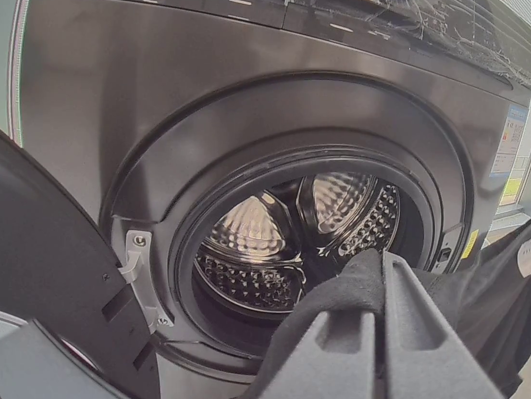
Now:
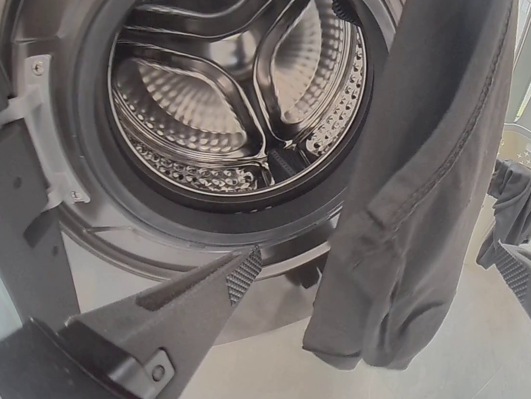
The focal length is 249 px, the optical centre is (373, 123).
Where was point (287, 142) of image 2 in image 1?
[321, 249]
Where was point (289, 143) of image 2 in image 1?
[322, 250]
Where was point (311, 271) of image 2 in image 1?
hidden
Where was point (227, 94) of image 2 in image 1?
[271, 208]
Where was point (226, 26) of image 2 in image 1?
hidden
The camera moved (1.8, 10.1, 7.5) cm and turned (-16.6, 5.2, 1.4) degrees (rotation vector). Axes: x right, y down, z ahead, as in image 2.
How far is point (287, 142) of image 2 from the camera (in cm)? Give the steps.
Same point in image 1: (321, 249)
Lens distortion: too large to triangulate
Depth by eye ≈ 57.3 cm
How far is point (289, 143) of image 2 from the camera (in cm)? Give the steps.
Same point in image 1: (322, 250)
Lens distortion: too large to triangulate
Depth by eye ≈ 57.4 cm
